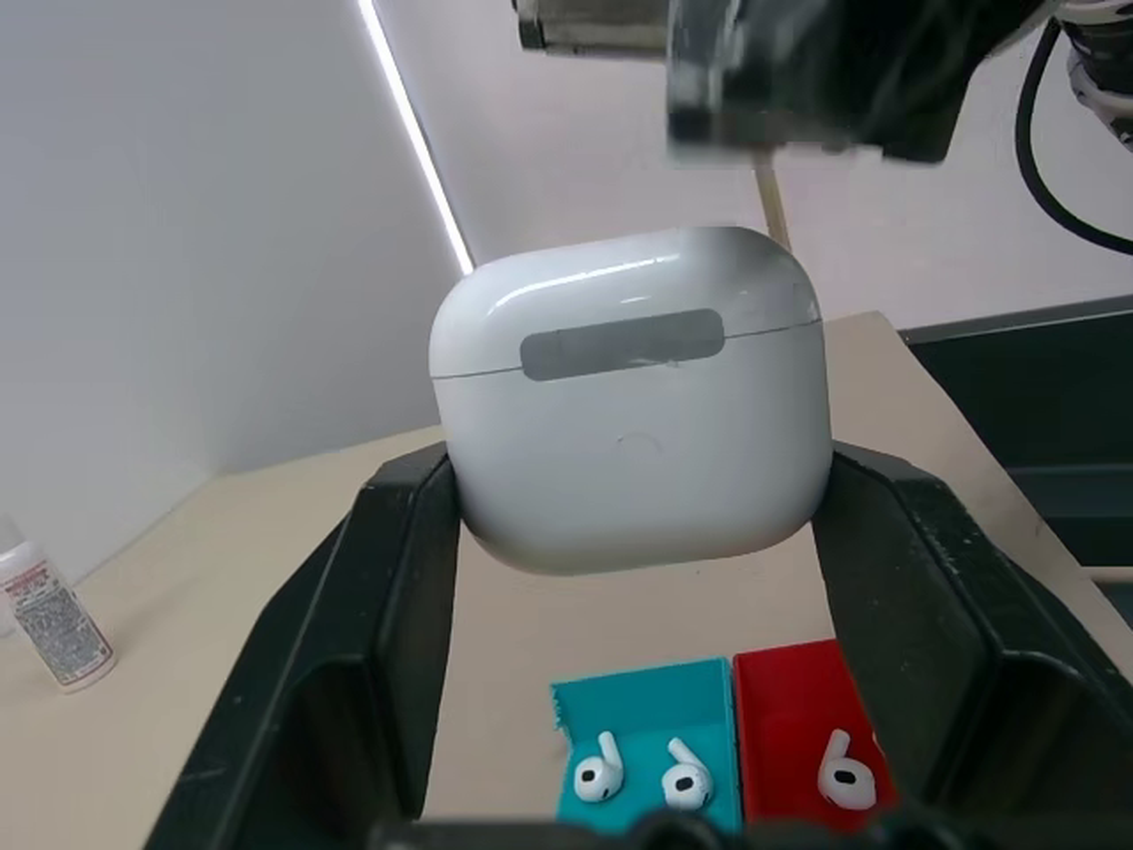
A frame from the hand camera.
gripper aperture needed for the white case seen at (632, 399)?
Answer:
Roughly 1.9 inches.
